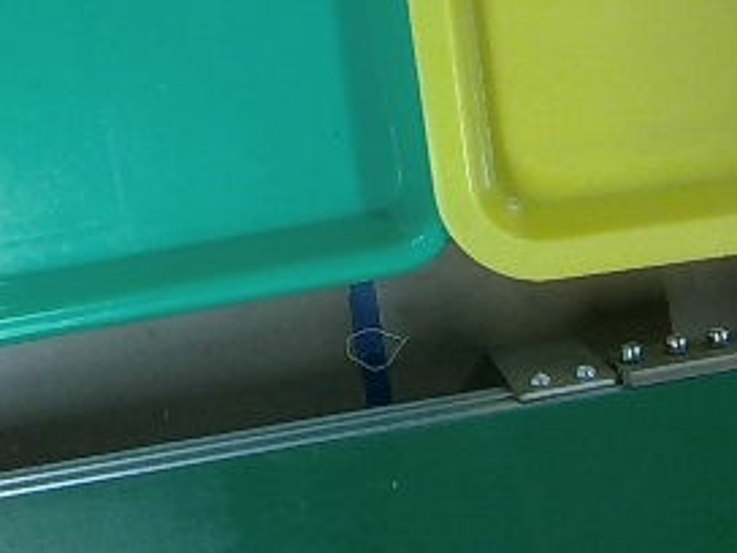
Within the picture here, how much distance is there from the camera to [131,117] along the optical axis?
1.502ft

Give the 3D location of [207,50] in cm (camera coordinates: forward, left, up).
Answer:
(45.4, 5.9, 8.3)

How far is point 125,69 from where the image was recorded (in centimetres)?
45.5

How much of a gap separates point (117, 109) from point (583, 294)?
0.609 feet

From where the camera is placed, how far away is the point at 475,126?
44.7 centimetres

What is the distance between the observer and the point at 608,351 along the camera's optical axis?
0.45 metres

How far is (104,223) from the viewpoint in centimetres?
46.5

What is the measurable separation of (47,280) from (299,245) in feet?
0.31

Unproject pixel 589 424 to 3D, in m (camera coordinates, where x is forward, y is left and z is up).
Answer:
(0.415, -0.070, -0.046)

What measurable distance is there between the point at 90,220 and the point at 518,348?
6.51 inches

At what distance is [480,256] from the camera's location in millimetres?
444

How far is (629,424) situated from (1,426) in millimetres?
231

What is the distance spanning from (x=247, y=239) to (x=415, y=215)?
6.3 cm

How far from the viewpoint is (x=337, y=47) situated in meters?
0.46

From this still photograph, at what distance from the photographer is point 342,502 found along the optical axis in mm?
417

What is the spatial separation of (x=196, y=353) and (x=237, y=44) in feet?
0.38

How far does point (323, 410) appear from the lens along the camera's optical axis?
0.48 m

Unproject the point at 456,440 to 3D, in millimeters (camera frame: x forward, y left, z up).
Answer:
(415, -28, -52)
